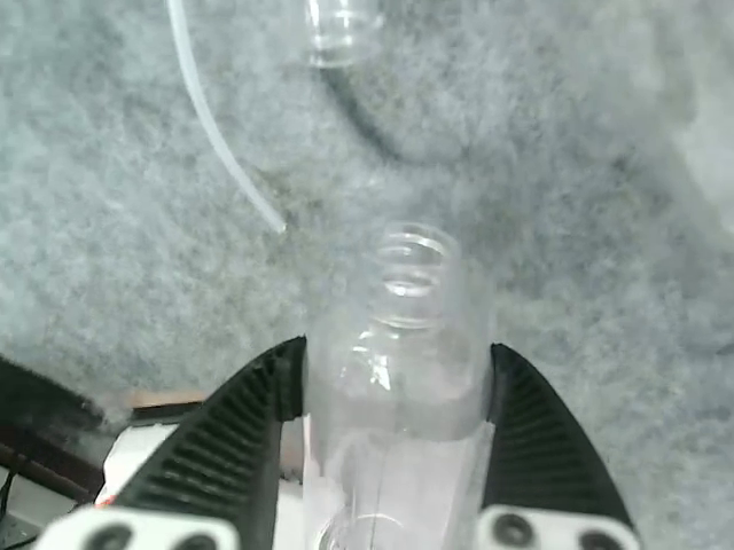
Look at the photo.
Work out how far pixel (x=174, y=249) is from the camera's viewpoint.
A: 4.2 centimetres
B: 16.0 centimetres
C: 31.1 centimetres
D: 8.2 centimetres
B: 16.0 centimetres

Roughly how far is the grey felt-covered desk located at (x=596, y=138) from pixel (x=103, y=151) in the actual scene?
A: 37.7 centimetres
B: 12.9 centimetres
C: 18.5 centimetres
D: 26.4 centimetres
B: 12.9 centimetres

Estimate depth: the grey felt-covered desk located at (x=596, y=138).
A: 12.6 centimetres
B: 21.0 centimetres
A: 12.6 centimetres

distance from camera to pixel (x=127, y=183)?
A: 14.7 centimetres
B: 8.7 centimetres
A: 14.7 centimetres

Compare the depth of pixel (x=197, y=89) and pixel (x=233, y=234); which is closer to the camera?
A: pixel (x=197, y=89)
B: pixel (x=233, y=234)
A: pixel (x=197, y=89)

For this image, determine the depth of pixel (x=702, y=395).
A: 61.9 centimetres
B: 9.2 centimetres
C: 17.4 centimetres
D: 32.8 centimetres
C: 17.4 centimetres

Would you say pixel (x=103, y=151) or pixel (x=137, y=351) is farther from the camera?
A: pixel (x=103, y=151)
B: pixel (x=137, y=351)
B: pixel (x=137, y=351)

Estimate the true distance between pixel (x=233, y=234) and pixel (x=127, y=183). Give it in centimeters.
3.2 centimetres

